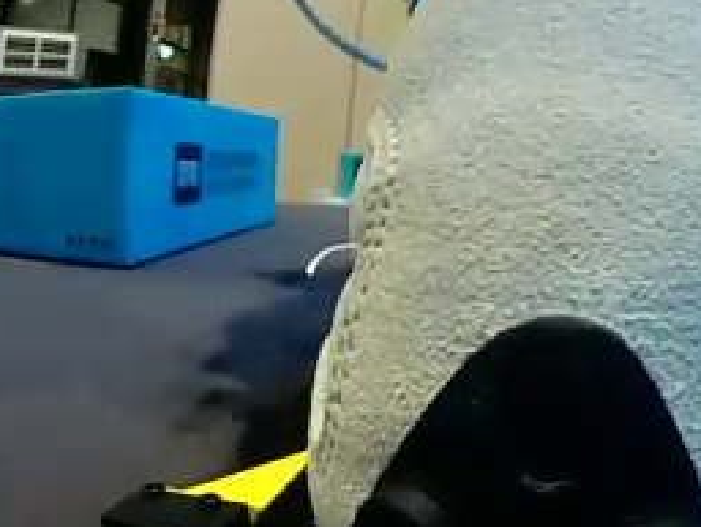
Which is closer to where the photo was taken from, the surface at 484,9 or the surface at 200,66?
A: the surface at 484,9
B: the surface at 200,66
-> A: the surface at 484,9
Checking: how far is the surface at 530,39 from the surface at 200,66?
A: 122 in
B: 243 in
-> B: 243 in
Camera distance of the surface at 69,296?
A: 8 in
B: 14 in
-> B: 14 in
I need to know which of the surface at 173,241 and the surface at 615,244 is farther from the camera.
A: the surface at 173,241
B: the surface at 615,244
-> A: the surface at 173,241
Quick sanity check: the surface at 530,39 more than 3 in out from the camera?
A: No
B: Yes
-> A: No
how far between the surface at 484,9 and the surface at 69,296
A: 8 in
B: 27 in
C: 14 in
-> C: 14 in
